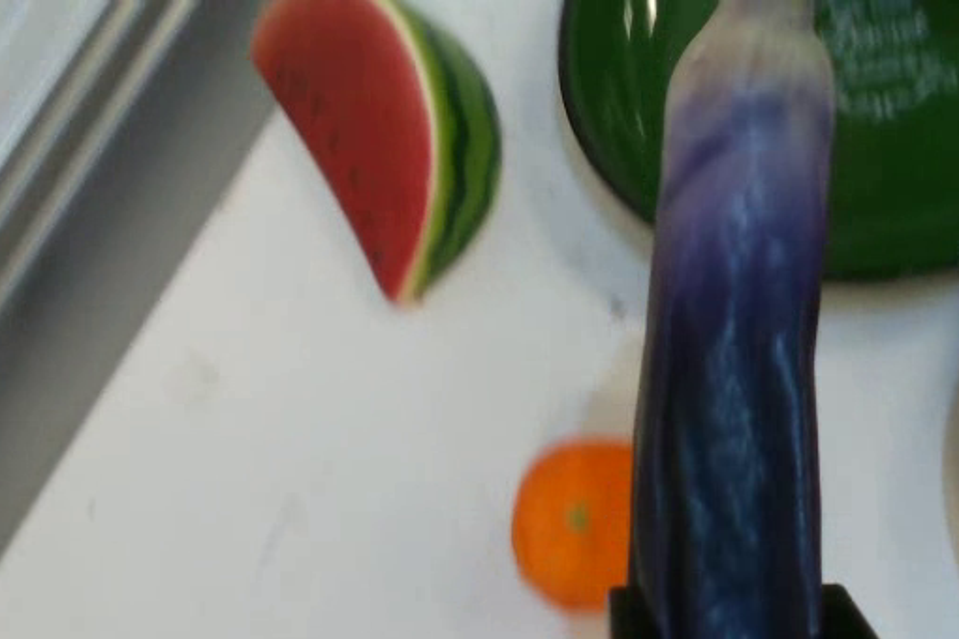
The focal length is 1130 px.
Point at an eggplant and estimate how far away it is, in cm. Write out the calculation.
Pixel: (734, 376)
Edges: (641, 375), (812, 379)
Size in the image = sqrt((812 - 641)**2 + (379 - 375)**2) = 171 px
Physical size ~ 2.5 cm
Distance = focal length * physical size / size in the image = 1130 * 2.5 / 171 = 16.5 cm
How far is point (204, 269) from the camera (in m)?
0.503
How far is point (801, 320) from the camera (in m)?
0.163
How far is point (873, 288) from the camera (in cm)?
41.9
